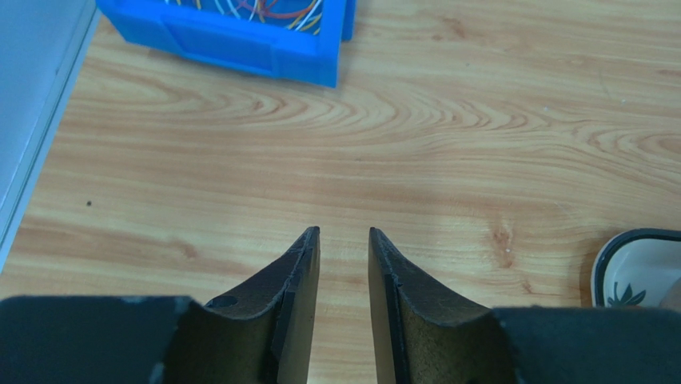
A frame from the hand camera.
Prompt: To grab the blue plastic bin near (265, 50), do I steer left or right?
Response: The answer is left.

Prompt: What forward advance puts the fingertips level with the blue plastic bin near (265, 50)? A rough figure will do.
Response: 13 centimeters forward.

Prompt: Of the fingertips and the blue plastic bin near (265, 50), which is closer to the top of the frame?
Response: The blue plastic bin near (265, 50) is nearer the top of the frame than the fingertips.

